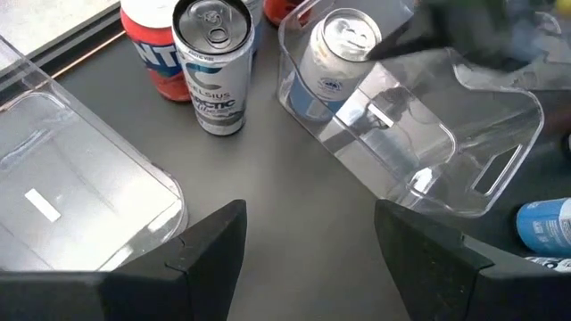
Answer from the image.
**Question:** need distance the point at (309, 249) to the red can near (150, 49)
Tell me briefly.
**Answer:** The 3D distance between the point at (309, 249) and the red can near (150, 49) comes to 25.4 cm.

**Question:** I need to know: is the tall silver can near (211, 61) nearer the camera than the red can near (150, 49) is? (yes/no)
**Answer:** yes

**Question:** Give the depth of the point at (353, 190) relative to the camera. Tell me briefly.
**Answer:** In camera coordinates, the point at (353, 190) has a depth of 35.4 cm.

